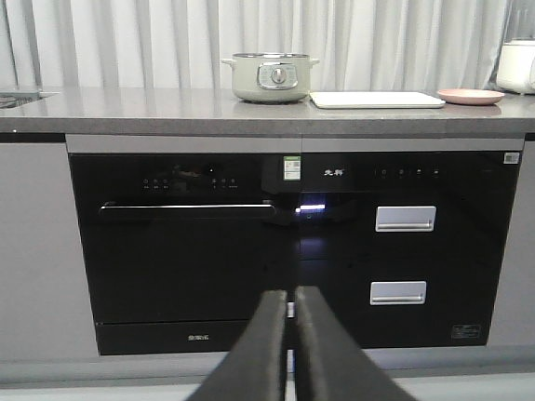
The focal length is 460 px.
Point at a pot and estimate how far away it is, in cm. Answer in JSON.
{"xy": [263, 76], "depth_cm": 128.4}
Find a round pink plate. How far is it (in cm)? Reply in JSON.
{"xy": [468, 97], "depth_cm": 135.3}
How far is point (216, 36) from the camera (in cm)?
167.7
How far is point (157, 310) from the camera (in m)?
1.269
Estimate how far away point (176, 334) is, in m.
1.298
